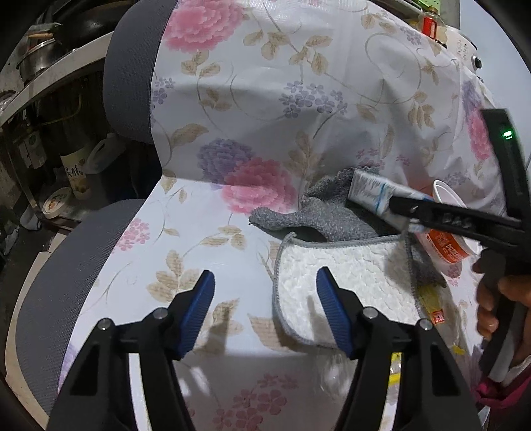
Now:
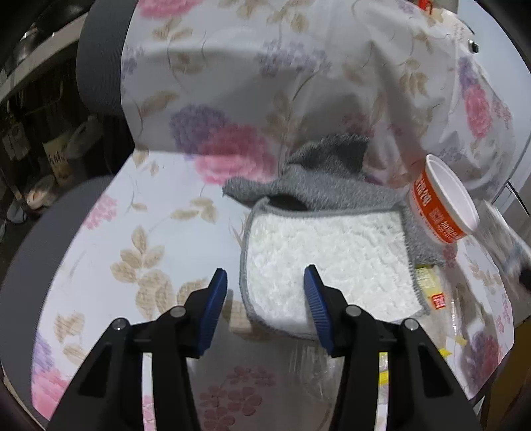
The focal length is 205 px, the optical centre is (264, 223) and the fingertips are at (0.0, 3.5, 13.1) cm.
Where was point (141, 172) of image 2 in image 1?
[170, 198]
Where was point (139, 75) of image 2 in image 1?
[169, 106]
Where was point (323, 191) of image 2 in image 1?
[339, 223]
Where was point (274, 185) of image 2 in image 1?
[298, 218]
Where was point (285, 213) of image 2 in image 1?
[308, 244]
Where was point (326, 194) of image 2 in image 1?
[342, 227]
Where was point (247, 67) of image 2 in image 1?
[272, 107]
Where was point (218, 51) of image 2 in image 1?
[246, 90]
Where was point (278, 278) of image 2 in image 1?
[303, 300]
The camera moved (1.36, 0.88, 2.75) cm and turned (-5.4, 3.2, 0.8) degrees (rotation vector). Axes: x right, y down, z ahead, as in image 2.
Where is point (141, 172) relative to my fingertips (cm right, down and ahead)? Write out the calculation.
In image 1: (170, 198)
Lens distortion: too large to triangulate
Estimated depth ≈ 23.0 cm
Right of the camera ≈ -16.4 cm
Down from the camera ≈ -6.8 cm
From the fingertips = (right, down, depth) − fingertips = (-16.4, -6.8, 23.0) − (0.0, 3.5, 13.1) = (-16.4, -10.3, 9.9) cm
Between the fingers? no
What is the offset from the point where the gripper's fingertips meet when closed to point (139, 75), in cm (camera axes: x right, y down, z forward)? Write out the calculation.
In image 1: (169, 106)
Lens distortion: too large to triangulate
Estimated depth ≈ 15.6 cm
Right of the camera ≈ -14.5 cm
Down from the camera ≈ -17.2 cm
From the fingertips = (right, down, depth) − fingertips = (-14.5, -17.2, 15.6) − (0.0, 3.5, 13.1) = (-14.5, -20.7, 2.5) cm
Between the fingers? no
